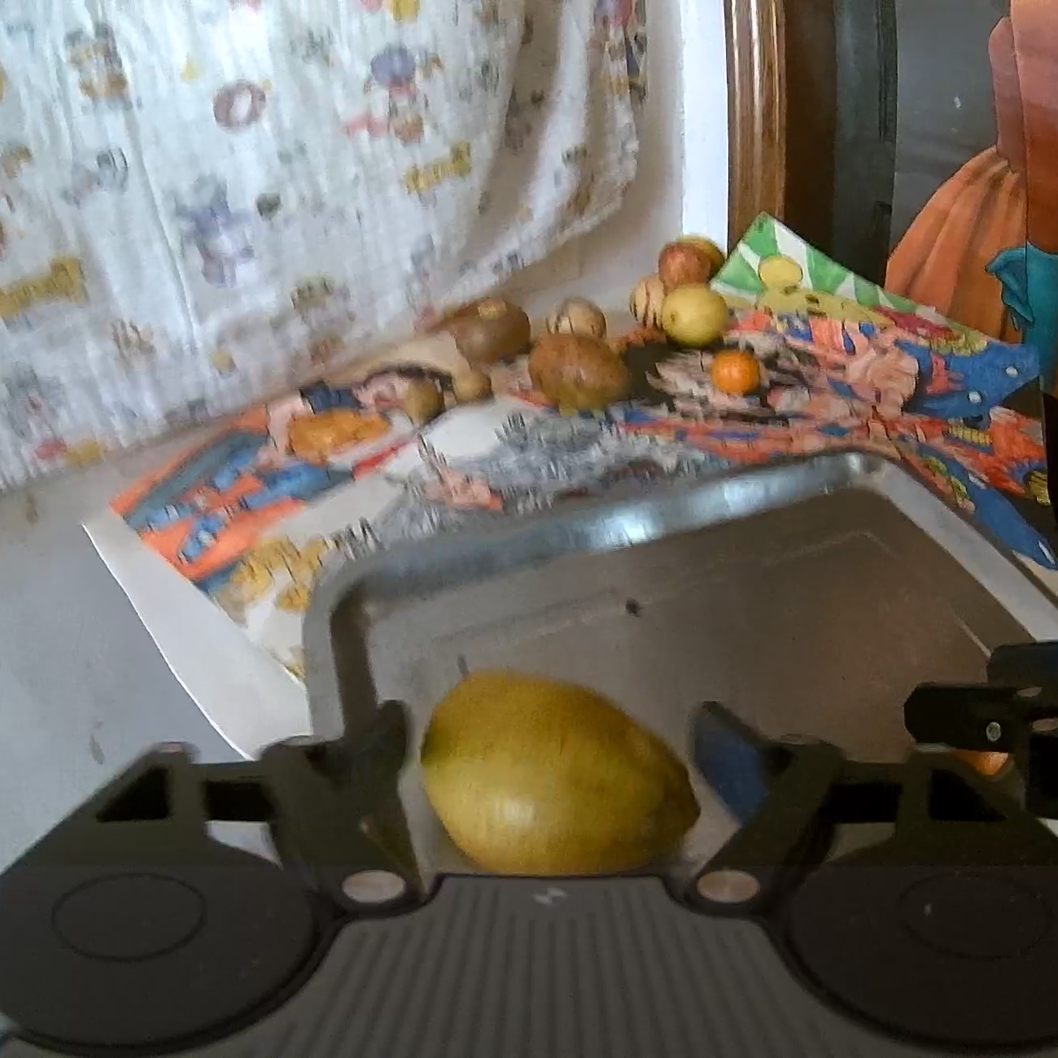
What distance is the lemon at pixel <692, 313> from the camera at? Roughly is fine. About 19 inches.
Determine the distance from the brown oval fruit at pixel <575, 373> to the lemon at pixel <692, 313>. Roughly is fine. About 7 inches.
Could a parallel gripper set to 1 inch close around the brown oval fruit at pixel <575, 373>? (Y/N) N.
